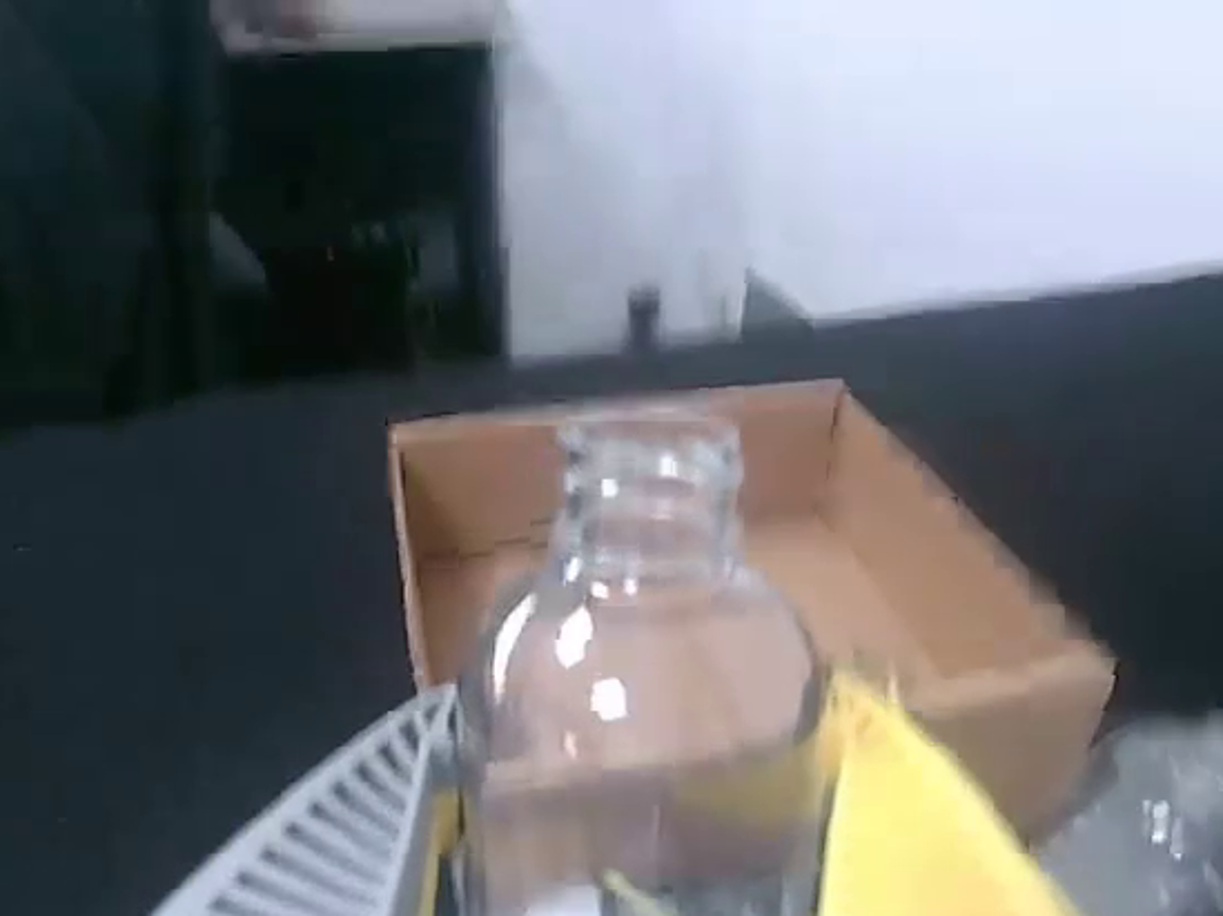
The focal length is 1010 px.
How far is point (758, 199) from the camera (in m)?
1.379
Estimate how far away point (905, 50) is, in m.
1.032
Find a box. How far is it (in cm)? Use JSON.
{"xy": [892, 576], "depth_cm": 35.0}
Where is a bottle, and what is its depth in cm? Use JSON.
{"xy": [644, 772], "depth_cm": 10.4}
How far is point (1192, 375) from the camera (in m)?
0.463
